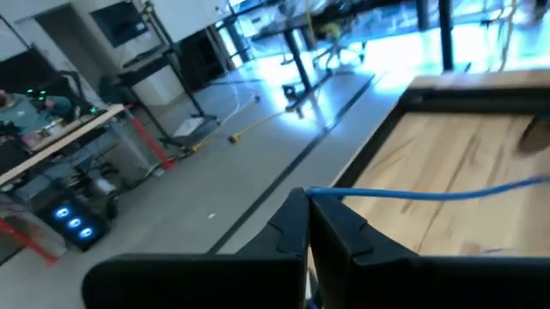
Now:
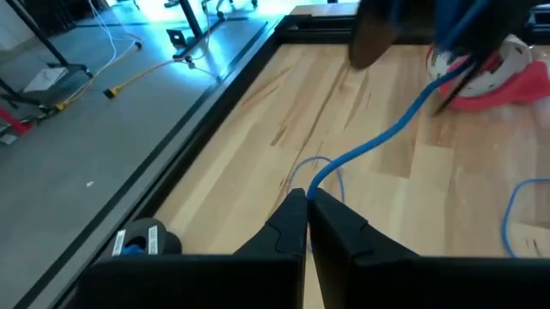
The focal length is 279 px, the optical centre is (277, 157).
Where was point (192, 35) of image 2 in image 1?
[302, 89]
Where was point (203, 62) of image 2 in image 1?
[311, 112]
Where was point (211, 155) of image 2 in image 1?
hidden
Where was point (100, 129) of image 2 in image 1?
[222, 169]
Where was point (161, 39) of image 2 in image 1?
[276, 93]
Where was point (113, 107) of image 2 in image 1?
[234, 151]
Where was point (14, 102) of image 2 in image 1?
[166, 144]
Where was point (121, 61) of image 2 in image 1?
[242, 111]
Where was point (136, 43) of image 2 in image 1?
[255, 96]
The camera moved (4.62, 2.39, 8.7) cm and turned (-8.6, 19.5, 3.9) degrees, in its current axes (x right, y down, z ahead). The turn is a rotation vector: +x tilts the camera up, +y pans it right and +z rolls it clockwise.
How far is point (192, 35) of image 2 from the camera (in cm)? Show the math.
In image 1: (302, 89)
Lens distortion: small
With the camera's turn undone = (302, 89) rotated by (8.6, -19.5, -3.9) degrees = (197, 41)
Disparity in y = 41 − 35 = 6 px, too small to triangulate
Depth by eye ≈ 275.6 cm
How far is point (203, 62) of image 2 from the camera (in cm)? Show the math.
In image 1: (311, 112)
Lens distortion: small
With the camera's turn undone = (311, 112) rotated by (8.6, -19.5, -3.9) degrees = (209, 67)
Disparity in x = 209 − 203 = 6 px, too small to triangulate
Depth by eye ≈ 240.7 cm
